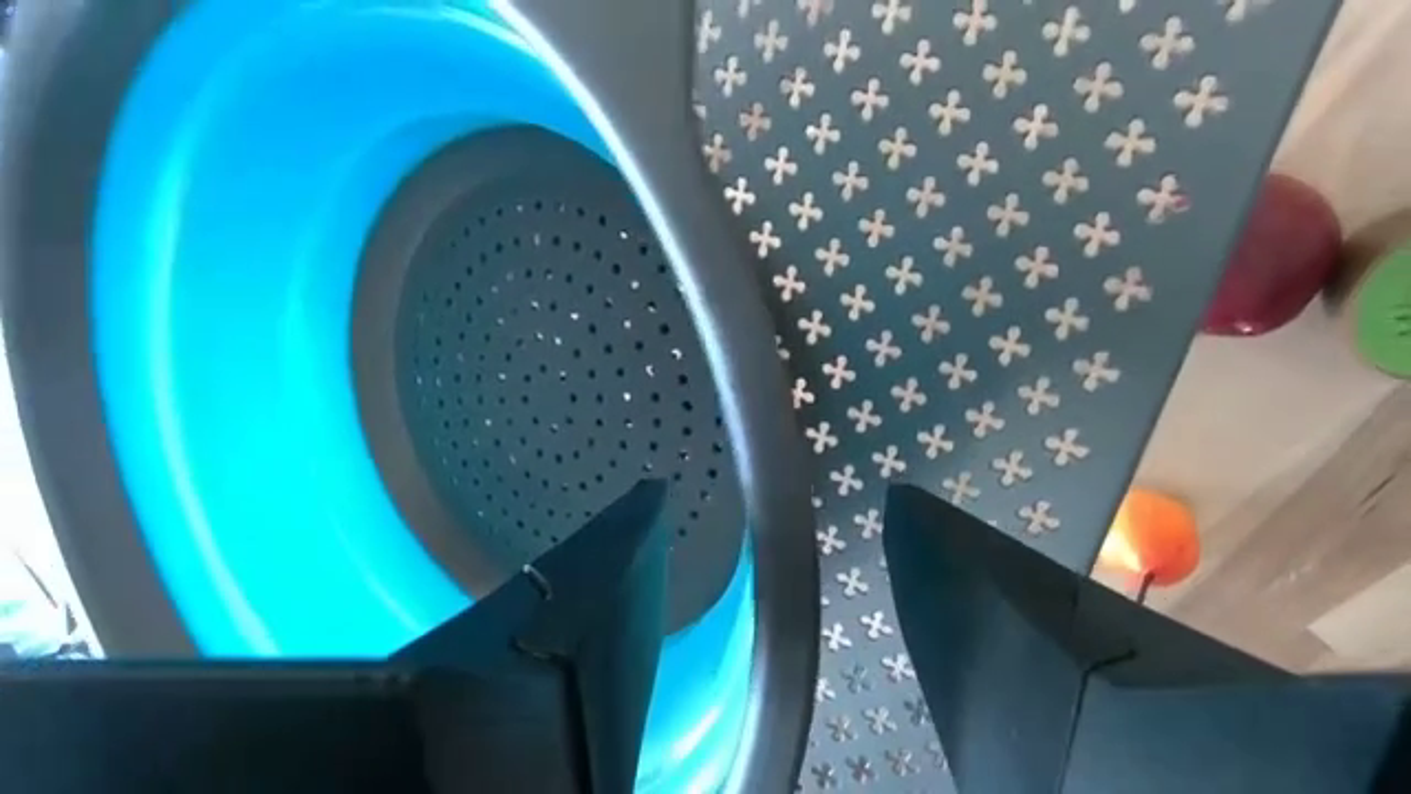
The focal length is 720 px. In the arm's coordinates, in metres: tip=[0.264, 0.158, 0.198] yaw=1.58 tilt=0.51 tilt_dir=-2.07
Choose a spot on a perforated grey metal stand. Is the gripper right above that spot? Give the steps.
Perforated grey metal stand: at (986, 162)
Going straight down, the gripper lands at: (866, 463)
Gap right in the image ≈ 0.024 m
Gap up in the image ≈ 0.061 m
Image right, in the arm's axes = (cos(yaw), sin(yaw)) = (cos(1.58), sin(1.58)) = (-0.009, 1.000)
Image up, in the arm's axes = (-sin(yaw), cos(yaw)) = (-1.000, -0.009)
Move = gap right × image right + gap up × image up = 0.024 × (-0.009, 1.000) + 0.061 × (-1.000, -0.009) = (-0.061, 0.023) m
Goal = tip + move = (0.264, 0.158) + (-0.061, 0.023) = (0.203, 0.181) m
Distance to move = √((-0.061)² + 0.023²) = 0.065 m
Lined up (within 0.02 m)? 0.065 ≥ 0.02, so no
